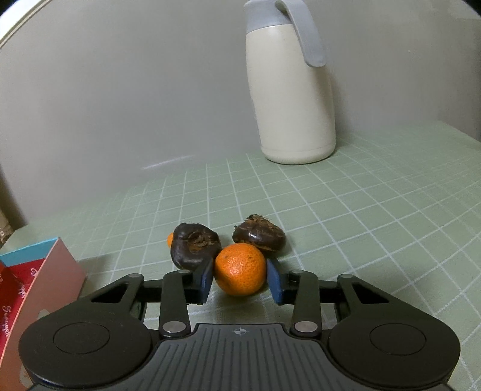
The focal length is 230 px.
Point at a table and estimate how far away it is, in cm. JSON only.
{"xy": [376, 210], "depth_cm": 20.2}
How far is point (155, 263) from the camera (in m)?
0.208
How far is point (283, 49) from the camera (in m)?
0.233
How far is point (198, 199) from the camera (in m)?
0.300
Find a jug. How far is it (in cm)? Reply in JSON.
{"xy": [290, 90], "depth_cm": 26.3}
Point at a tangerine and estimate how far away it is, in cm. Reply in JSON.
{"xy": [240, 269], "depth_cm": 14.1}
